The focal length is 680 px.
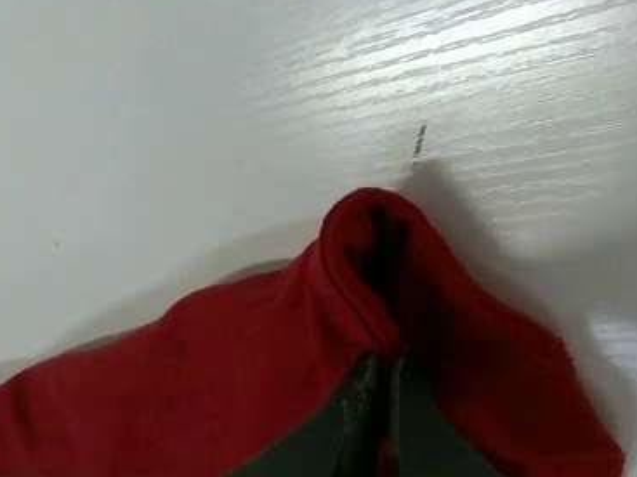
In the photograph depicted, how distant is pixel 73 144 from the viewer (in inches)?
8.44

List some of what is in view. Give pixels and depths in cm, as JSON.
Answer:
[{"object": "dark red t-shirt", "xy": [365, 259], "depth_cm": 15.5}]

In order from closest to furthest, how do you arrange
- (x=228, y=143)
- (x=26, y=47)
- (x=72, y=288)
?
1. (x=228, y=143)
2. (x=26, y=47)
3. (x=72, y=288)

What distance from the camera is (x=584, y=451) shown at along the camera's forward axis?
14.7cm

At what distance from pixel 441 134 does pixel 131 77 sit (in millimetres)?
90

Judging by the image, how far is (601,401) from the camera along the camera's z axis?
0.147 metres

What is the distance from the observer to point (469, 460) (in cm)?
8.5

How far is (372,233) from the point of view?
0.153 m

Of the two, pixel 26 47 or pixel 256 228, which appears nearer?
pixel 256 228

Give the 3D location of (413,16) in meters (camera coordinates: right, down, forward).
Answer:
(0.020, -0.045, 0.139)

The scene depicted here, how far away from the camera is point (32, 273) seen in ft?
0.838

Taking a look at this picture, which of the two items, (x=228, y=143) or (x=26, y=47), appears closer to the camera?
(x=228, y=143)

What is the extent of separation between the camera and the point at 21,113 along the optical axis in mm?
222

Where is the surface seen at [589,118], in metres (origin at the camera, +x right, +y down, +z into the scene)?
(0.052, -0.023, 0.126)

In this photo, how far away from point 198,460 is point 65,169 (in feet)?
0.321

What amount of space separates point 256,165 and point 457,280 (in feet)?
0.201

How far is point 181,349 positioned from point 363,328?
0.074m

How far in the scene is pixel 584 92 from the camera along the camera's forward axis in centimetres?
12.5
